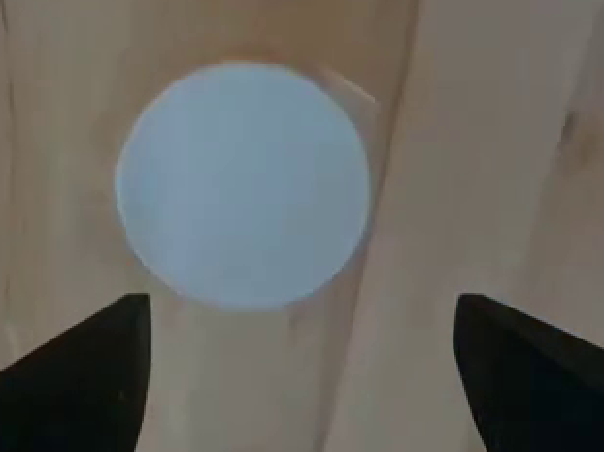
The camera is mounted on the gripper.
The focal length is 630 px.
lens-to-spot at pixel column 360, row 309 distance (cm) = 20
depth to the spot at pixel column 515, row 357 (cm) = 9
the spot at pixel column 88, row 35 distance from lens (cm) = 16
proximity winner the spot at pixel column 317, row 406 vs the spot at pixel column 472, row 96 = spot at pixel column 472, row 96
